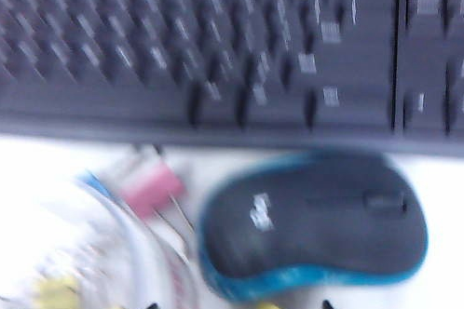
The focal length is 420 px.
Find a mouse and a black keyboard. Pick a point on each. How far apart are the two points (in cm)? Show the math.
Mouse: at (317, 218), depth ≈ 15.9 cm
Black keyboard: at (266, 37), depth ≈ 22.3 cm
Offset across the image ≈ 8.7 cm
Depth offset = 22.3 − 15.9 = 6.4 cm
Total distance = √(offset across the image² + depth offset²) = √(8.7² + 6.4²) = 10.8 cm
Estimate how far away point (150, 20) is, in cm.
23.8
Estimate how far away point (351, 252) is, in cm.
15.7
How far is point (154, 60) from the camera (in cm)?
22.6
